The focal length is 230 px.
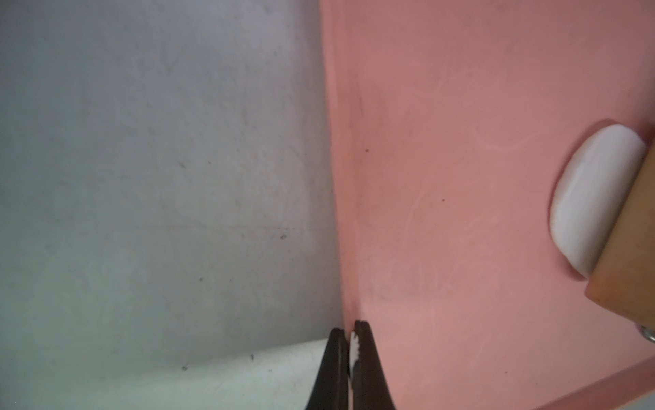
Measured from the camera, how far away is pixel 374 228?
0.092 metres

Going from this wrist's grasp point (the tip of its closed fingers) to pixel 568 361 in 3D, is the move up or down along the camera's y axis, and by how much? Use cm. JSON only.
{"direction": "down", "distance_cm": 4.8}

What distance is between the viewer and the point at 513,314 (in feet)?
0.415

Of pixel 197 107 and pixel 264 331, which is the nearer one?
pixel 197 107

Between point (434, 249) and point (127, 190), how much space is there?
0.374ft

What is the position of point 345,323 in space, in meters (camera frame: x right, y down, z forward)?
(0.005, 0.048, 0.098)

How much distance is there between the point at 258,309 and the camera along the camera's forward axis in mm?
89

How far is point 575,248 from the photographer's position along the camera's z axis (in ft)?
0.403

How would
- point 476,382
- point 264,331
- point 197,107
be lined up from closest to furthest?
point 197,107
point 264,331
point 476,382

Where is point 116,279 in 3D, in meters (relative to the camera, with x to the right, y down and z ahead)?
(-0.070, 0.023, 0.074)

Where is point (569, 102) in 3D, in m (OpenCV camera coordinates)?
(0.104, -0.042, 0.100)

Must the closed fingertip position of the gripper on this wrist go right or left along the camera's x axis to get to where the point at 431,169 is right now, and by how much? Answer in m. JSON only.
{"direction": "right", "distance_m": 0.039}

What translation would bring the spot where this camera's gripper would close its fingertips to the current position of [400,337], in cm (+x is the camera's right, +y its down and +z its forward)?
(3.2, 0.9, 1.4)

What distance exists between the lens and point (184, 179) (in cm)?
7.1

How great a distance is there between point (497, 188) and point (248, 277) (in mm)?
110

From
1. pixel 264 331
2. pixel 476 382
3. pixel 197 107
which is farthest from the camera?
pixel 476 382

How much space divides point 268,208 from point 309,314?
4.6 centimetres

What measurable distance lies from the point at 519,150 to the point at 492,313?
3.11 inches

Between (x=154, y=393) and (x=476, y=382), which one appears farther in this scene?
(x=476, y=382)

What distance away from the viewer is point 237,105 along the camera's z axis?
2.74 inches

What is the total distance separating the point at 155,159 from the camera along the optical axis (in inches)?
2.68

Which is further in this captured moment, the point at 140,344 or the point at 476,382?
the point at 476,382

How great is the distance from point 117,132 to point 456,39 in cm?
11.1

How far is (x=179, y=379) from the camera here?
8.7 cm

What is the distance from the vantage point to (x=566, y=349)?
148mm

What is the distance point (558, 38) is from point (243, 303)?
0.157 metres

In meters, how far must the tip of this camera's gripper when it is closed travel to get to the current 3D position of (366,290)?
0.021
